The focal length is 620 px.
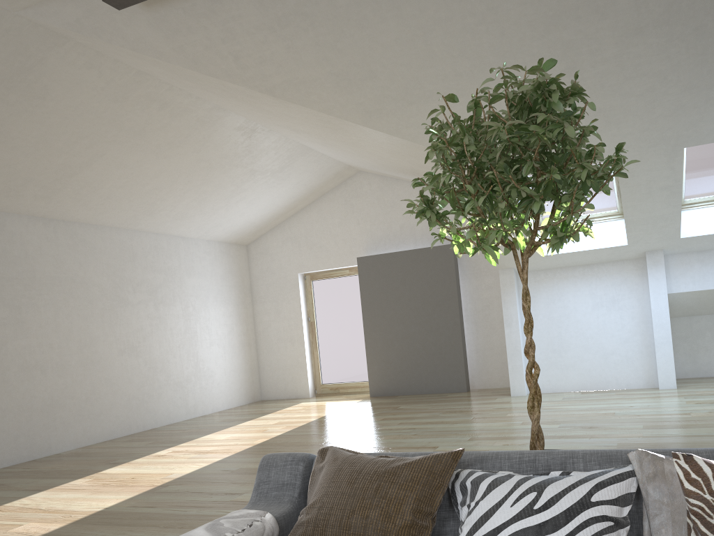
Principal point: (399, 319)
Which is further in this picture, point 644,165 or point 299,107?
point 644,165

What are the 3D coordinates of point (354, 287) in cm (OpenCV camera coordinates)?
(-77, -54, 1052)

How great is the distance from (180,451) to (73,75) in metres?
3.74

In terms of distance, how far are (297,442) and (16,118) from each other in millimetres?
4004

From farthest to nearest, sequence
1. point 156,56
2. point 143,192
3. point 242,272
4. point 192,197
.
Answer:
point 242,272
point 192,197
point 143,192
point 156,56

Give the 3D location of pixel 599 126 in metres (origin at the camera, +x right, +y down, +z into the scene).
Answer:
(1.77, -1.71, 5.50)

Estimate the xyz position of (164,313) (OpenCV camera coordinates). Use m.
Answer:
(-3.42, -0.09, 9.00)

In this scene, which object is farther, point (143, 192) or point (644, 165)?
point (143, 192)

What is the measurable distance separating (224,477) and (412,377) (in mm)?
4838

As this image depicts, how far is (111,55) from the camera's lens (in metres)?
5.34

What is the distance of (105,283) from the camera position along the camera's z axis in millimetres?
8061

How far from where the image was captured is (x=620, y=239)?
7.58 m

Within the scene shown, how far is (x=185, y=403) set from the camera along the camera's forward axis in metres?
9.22

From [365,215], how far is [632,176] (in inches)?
194

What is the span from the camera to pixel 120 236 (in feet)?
27.4

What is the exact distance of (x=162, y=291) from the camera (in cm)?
898

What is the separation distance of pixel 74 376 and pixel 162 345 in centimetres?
154

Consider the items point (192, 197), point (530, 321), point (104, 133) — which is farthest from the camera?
point (192, 197)

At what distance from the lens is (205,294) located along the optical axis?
9.87m

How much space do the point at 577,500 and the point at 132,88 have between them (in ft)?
19.4

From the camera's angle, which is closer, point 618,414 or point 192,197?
point 618,414

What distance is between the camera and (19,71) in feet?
16.8

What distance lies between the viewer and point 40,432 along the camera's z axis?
7.01 m
